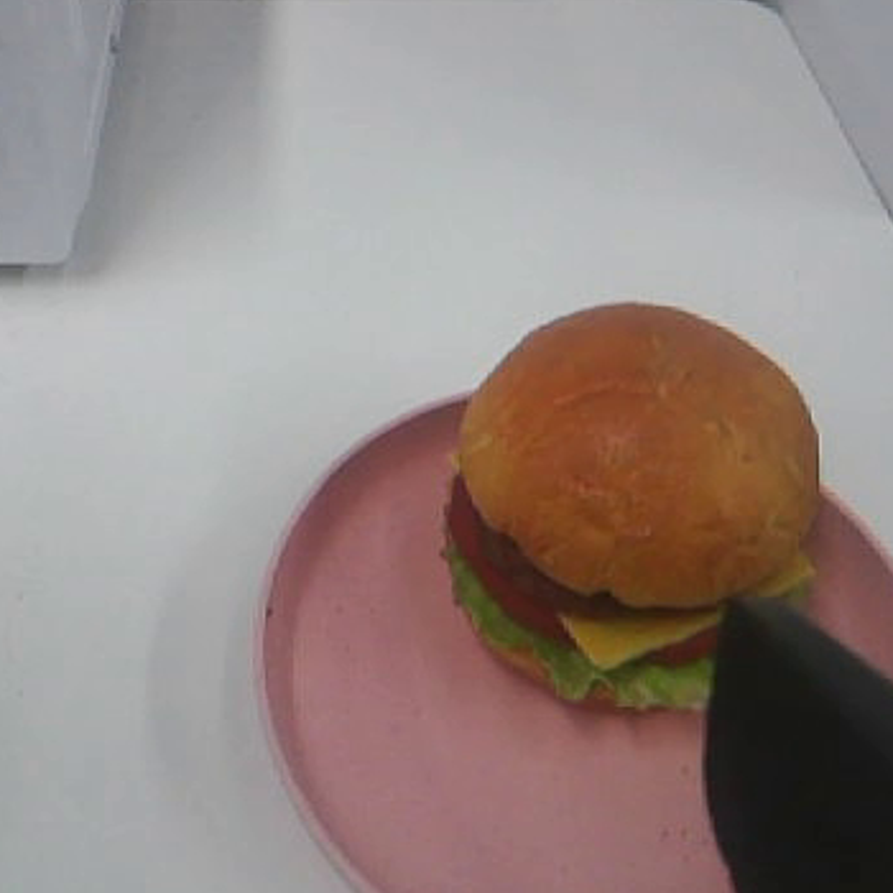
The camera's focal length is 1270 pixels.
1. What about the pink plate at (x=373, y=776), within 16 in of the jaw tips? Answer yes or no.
Yes.
